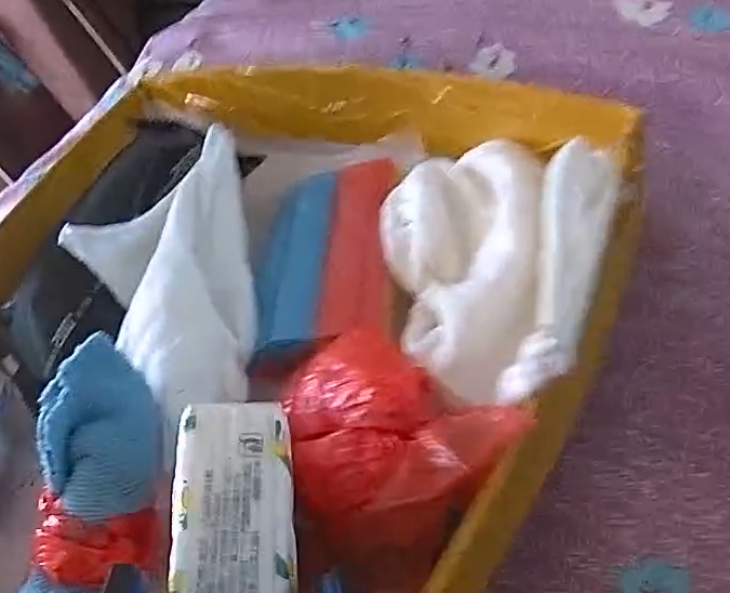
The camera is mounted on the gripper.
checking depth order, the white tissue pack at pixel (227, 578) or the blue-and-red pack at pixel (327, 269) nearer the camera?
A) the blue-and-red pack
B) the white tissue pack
B)
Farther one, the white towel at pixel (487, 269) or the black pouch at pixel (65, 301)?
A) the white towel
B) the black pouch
B)
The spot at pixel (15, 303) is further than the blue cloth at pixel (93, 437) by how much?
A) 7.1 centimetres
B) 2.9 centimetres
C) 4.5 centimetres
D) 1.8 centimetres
A)
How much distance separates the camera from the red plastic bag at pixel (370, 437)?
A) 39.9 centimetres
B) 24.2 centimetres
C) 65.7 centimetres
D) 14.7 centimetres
D)
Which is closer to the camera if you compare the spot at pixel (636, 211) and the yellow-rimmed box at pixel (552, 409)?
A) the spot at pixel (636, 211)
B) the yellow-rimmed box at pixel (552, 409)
B)
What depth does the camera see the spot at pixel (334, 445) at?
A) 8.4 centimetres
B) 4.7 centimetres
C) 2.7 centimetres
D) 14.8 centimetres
D)
